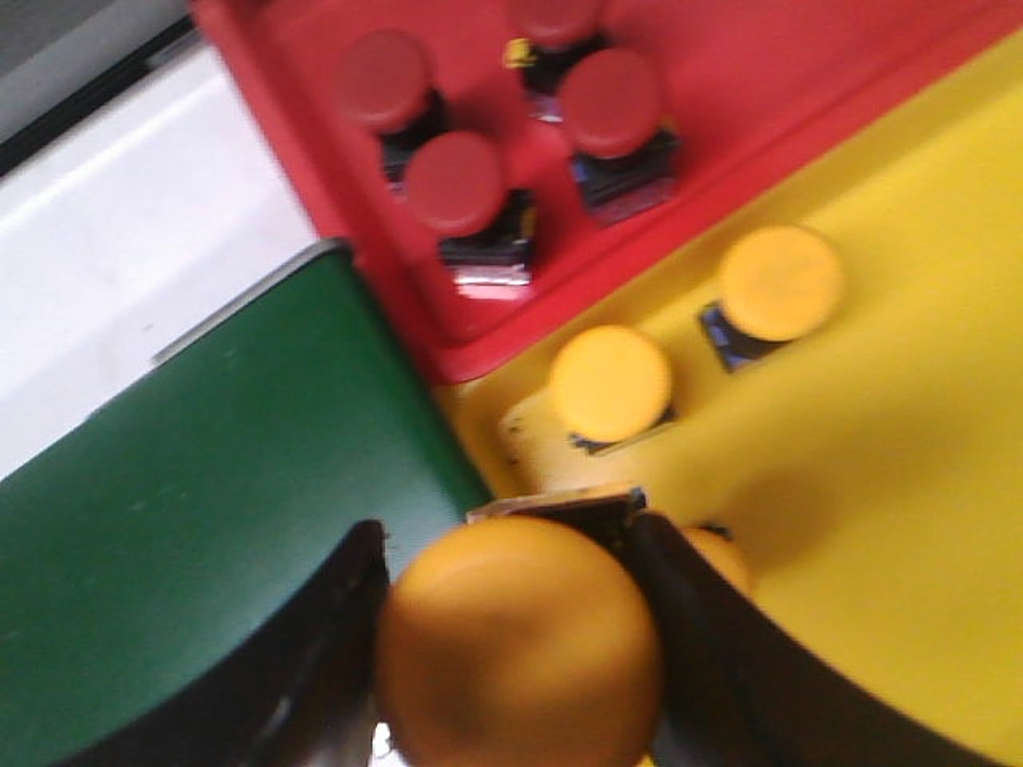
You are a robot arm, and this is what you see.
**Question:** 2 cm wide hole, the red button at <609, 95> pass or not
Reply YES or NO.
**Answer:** NO

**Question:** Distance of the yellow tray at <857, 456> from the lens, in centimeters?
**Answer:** The depth is 30.9 cm.

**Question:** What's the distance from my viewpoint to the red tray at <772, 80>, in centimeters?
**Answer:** 34.2 cm, roughly.

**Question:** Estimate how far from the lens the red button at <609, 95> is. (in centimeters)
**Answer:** Looks like 27.0 cm.

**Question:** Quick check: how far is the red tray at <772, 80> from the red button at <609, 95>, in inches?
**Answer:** Just about 4.4 in.

